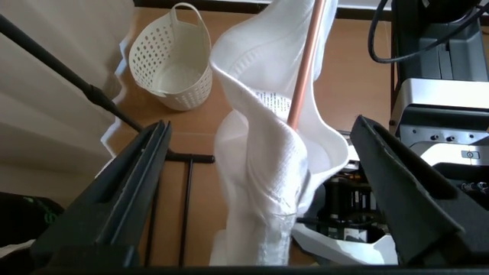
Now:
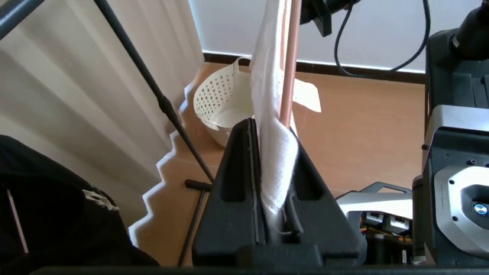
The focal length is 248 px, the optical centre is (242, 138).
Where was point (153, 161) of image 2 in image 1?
[96, 139]
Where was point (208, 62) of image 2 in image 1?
[140, 7]
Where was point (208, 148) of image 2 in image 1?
[158, 113]
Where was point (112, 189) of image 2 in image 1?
[55, 183]
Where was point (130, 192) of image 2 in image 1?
[78, 179]
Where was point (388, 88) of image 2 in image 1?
[338, 27]
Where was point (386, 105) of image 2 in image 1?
[336, 46]
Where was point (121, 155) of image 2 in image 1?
[54, 144]
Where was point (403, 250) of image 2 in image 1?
[356, 191]
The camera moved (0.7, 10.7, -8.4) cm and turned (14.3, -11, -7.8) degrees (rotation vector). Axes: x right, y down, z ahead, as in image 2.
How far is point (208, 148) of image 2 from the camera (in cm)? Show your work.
Match in image 1: (158, 113)
Lens distortion: small
Without the rotation = (158, 113) rotated by (-14.3, 11, 7.8) degrees = (208, 167)
Shift in y = 167 - 148 = 19 px
Pixels from centre = 167 - 138 = 29 px
Depth = (focal length · move down - pixels from centre · move ahead) / shift = (248 · 10.7 - 29 · (-8.4)) / 19 = (2653.6 - (-243.6)) / 19 = 2897.2 / 19 = 152.5 cm
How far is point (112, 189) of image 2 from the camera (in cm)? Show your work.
Match in image 1: (55, 183)
Lens distortion: small
Without the rotation = (55, 183) rotated by (-14.3, 11, 7.8) degrees = (104, 219)
Shift in y = 219 - 189 = 30 px
Pixels from centre = 219 - 138 = 81 px
Depth = (focal length · move down - pixels from centre · move ahead) / shift = (248 · 10.7 - 81 · (-8.4)) / 30 = (2653.6 - (-680.4)) / 30 = 3334 / 30 = 111.1 cm
